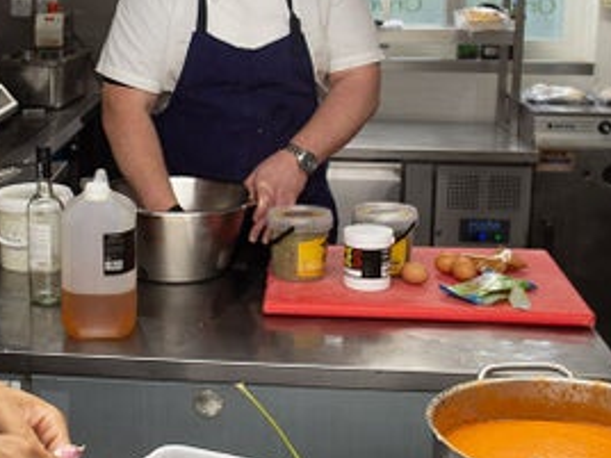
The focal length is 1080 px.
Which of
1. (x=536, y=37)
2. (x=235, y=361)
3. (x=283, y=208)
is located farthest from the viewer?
(x=536, y=37)

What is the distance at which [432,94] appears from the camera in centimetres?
550

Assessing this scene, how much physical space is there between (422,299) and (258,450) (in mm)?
465

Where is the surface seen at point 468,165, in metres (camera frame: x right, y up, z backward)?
(0.67, 0.27, -4.69)

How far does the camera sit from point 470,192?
4.73m

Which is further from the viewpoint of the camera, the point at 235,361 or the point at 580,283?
the point at 580,283

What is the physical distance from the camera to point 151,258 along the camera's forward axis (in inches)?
93.4

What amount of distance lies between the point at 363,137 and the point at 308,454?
288 centimetres

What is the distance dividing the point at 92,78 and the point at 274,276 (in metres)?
3.34

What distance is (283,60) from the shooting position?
2.91 meters

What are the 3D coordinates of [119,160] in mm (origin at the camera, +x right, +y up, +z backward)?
(-458, 168, -2644)

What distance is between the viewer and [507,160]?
15.3 ft

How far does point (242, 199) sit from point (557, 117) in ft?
8.76

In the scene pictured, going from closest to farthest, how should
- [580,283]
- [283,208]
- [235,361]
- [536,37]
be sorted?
[235,361], [283,208], [580,283], [536,37]

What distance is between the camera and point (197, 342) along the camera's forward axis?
82.8 inches

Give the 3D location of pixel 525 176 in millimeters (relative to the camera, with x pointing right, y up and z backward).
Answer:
(900, 227, -4713)

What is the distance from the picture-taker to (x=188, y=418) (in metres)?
2.08

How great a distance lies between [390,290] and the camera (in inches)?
91.9

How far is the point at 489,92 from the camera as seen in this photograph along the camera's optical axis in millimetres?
5493

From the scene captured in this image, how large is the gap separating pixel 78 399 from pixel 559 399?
1.02m

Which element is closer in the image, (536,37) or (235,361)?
(235,361)

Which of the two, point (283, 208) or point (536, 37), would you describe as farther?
point (536, 37)

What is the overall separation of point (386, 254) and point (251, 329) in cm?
33
